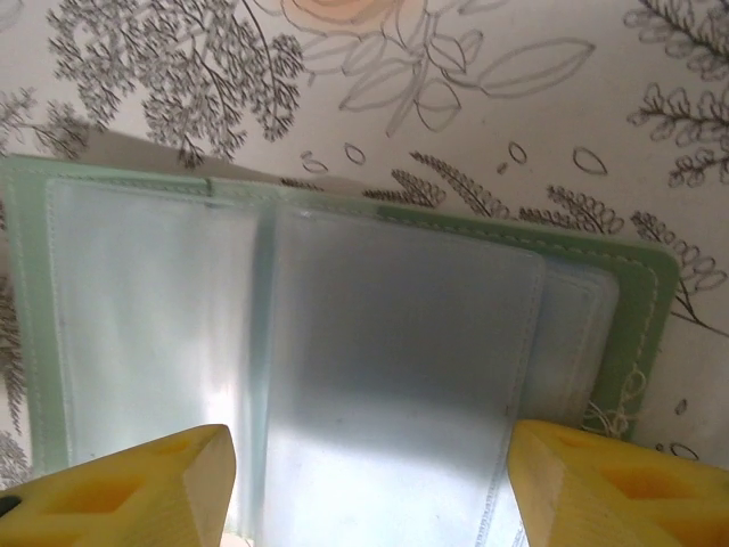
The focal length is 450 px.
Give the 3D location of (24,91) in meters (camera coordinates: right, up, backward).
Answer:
(-0.103, 0.054, -0.132)

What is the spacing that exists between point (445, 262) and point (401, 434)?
43mm

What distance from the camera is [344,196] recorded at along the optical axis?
0.331 feet

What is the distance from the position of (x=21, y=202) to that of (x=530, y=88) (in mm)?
148

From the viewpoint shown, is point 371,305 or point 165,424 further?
point 165,424

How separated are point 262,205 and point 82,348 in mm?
78

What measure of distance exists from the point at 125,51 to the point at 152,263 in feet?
0.18

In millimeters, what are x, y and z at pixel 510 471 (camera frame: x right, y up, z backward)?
(31, -43, -95)

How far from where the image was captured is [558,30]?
8.1cm

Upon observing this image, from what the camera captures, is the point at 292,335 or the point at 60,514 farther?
the point at 292,335

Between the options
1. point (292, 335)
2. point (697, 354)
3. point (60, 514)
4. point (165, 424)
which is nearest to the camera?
point (60, 514)

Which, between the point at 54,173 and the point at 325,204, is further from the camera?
the point at 54,173

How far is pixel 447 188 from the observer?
9.4 centimetres

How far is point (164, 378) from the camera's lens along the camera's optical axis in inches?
4.97

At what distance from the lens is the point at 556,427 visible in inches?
3.31

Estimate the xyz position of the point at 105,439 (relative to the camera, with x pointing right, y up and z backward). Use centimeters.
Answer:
(-8.4, -5.3, -14.0)

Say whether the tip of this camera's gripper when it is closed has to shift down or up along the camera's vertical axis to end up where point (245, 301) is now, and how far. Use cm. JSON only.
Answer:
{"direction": "up", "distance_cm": 2.8}

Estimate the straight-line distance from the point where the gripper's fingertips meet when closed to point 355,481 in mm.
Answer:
26

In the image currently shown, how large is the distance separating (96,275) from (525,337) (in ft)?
0.38

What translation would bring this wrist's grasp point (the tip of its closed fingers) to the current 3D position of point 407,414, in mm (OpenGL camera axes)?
(8, 3, -11)

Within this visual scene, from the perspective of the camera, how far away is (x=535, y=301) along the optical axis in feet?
0.29

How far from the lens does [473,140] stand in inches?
3.55

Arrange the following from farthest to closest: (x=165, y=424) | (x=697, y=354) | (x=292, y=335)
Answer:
(x=165, y=424) → (x=292, y=335) → (x=697, y=354)

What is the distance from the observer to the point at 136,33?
11.4cm

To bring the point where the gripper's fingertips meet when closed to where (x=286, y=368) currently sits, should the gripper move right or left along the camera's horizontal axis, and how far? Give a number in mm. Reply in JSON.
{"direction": "left", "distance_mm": 22}

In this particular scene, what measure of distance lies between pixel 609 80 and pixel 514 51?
0.02 meters

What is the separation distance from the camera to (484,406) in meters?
0.10
